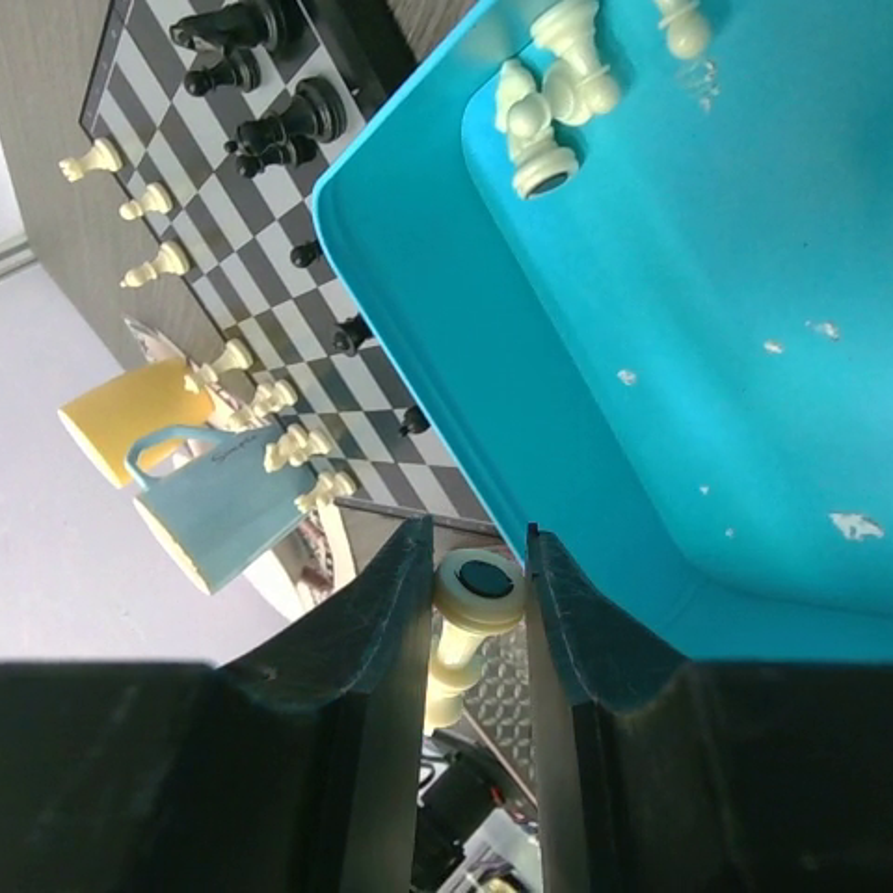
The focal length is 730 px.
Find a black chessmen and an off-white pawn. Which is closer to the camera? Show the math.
Black chessmen: at (237, 69), depth ≈ 24.3 cm
Off-white pawn: at (105, 157), depth ≈ 39.2 cm
Comparison: 24.3 < 39.2
Closer to the camera: black chessmen
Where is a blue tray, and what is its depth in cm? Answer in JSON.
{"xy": [771, 361], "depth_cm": 18.6}
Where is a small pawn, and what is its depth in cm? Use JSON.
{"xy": [332, 484], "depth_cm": 45.9}
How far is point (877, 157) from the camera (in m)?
0.139
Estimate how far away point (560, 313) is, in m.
0.233
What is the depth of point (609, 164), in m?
0.185
